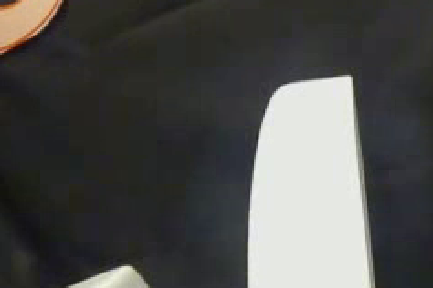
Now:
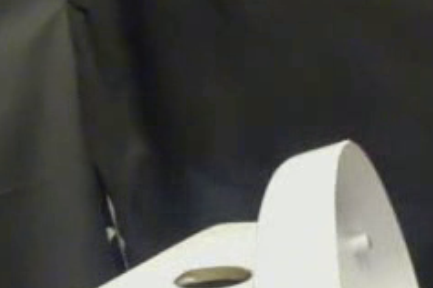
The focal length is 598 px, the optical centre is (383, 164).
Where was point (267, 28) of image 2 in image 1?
[74, 100]
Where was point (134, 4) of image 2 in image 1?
out of view
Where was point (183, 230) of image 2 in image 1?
out of view
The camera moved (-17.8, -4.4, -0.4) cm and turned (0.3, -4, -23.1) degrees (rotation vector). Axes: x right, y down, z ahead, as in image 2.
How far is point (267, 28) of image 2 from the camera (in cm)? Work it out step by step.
Same point in image 1: (74, 100)
Lens distortion: too large to triangulate
Depth by eye ≈ 94.5 cm
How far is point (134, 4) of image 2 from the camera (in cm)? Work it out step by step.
Same point in image 1: out of view, so can't triangulate
Depth by eye ≈ 97.5 cm
